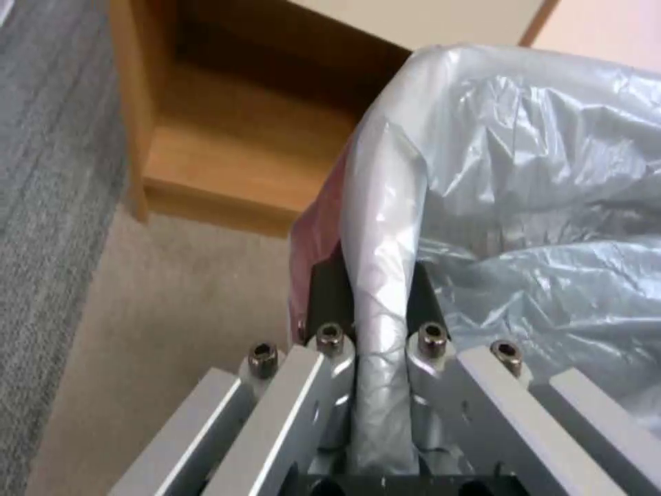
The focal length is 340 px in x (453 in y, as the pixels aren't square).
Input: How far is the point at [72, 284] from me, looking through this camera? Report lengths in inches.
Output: about 15.8 in
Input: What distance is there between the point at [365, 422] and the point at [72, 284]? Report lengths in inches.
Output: about 17.6 in
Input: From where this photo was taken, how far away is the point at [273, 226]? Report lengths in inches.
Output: about 20.1 in
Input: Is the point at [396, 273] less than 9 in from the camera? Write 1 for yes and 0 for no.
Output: 1
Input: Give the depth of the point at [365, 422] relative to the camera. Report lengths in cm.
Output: about 9.2 cm
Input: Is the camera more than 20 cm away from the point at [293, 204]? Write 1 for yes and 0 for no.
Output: 1
